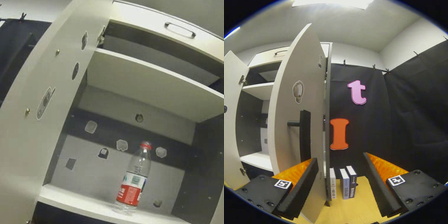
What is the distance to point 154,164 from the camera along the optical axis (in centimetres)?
69.9

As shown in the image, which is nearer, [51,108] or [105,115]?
[51,108]

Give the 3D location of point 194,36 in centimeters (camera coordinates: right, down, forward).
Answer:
(29.7, -31.9, 59.4)

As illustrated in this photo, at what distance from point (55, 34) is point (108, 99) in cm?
55.0

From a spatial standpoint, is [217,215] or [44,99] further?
[217,215]

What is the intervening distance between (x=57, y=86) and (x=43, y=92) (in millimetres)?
60

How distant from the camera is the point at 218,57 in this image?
1.880 ft

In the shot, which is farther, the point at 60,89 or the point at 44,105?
the point at 60,89

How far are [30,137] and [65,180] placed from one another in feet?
1.57

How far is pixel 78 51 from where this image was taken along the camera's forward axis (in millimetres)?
342

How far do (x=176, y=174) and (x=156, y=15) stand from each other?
0.71 m

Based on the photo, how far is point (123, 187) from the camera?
1.521 feet

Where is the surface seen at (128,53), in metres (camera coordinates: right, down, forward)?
(0.070, -0.273, 0.744)

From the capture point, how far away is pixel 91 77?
2.262 feet

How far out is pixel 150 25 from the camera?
1.917 feet

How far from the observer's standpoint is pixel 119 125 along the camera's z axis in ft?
2.38

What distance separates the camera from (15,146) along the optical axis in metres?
0.19

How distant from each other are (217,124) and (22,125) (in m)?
0.64

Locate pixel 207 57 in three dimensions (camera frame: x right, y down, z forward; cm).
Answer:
(33.8, -23.4, 58.9)

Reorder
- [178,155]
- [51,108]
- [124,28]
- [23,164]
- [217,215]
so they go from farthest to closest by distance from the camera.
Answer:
[178,155], [124,28], [217,215], [51,108], [23,164]

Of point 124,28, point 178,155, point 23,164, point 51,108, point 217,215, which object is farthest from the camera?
point 178,155

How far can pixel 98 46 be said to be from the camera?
550 millimetres

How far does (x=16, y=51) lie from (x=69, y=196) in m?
0.99
